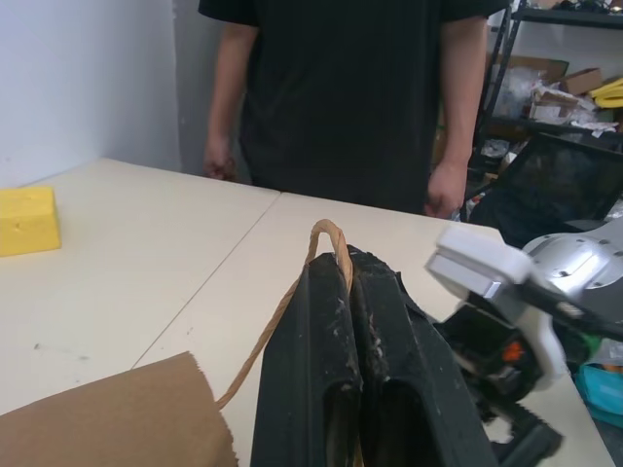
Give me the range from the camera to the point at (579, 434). Around 31.3 centimeters.
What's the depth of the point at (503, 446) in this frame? Around 17.4 centimeters.
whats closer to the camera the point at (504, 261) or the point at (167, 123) The point at (504, 261).
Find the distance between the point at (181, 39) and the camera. Around 90.9 centimeters.
